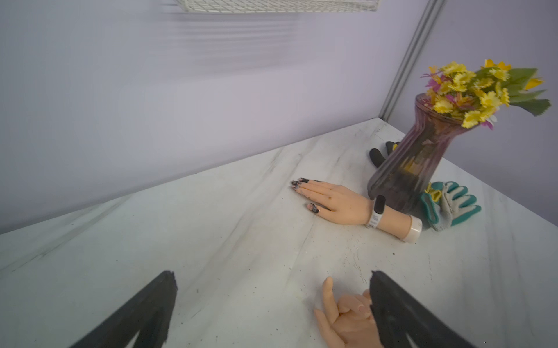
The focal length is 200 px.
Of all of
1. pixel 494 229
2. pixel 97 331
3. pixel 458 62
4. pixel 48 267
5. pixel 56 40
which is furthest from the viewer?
pixel 458 62

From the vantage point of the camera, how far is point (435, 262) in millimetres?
362

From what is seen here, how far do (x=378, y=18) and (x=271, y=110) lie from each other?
1.174 feet

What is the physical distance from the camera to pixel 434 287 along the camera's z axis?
1.084 feet

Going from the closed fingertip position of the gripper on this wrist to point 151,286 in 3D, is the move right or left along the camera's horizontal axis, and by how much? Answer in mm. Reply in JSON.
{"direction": "left", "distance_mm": 51}

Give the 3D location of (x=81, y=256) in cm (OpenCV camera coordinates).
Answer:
(-32.1, 13.3, 32.6)

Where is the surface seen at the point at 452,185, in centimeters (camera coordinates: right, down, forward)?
(42.9, 3.3, 47.1)

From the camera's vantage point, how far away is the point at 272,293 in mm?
307

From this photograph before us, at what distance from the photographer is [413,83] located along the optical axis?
26.40 inches

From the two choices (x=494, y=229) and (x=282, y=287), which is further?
(x=494, y=229)

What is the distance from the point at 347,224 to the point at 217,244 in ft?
0.837

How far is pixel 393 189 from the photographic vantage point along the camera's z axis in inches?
15.78

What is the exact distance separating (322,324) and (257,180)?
29.2 cm

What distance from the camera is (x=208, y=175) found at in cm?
47.2

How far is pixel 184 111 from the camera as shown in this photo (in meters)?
0.411

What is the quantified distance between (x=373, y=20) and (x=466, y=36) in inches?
10.51

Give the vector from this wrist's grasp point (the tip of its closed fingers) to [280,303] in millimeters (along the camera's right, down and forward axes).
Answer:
(10, 138, 203)

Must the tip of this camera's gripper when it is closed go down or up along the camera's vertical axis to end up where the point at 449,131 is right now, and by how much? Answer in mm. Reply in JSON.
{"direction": "up", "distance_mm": 109}

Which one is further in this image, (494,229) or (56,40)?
(494,229)

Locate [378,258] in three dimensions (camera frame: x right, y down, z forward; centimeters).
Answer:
(19.0, 15.0, 35.8)

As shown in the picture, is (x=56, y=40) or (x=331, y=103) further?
(x=331, y=103)

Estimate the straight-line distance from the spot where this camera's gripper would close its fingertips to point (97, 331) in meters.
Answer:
0.065

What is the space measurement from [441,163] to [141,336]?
2.424ft

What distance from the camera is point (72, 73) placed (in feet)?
0.976

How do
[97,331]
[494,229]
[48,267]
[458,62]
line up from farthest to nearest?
[458,62]
[494,229]
[48,267]
[97,331]

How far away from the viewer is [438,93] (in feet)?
0.990

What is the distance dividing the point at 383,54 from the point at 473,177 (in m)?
0.417
